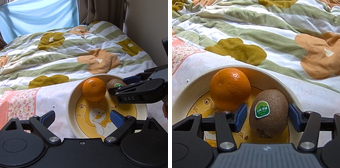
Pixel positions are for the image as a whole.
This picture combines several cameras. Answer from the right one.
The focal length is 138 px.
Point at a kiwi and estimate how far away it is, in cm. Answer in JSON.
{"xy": [269, 112], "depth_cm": 12.6}
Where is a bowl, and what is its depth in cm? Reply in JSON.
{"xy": [178, 107], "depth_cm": 17.9}
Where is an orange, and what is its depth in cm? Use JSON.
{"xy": [230, 88], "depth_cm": 16.7}
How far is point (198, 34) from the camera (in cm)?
67.3
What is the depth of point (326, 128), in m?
0.086
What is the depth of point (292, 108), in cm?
12.3
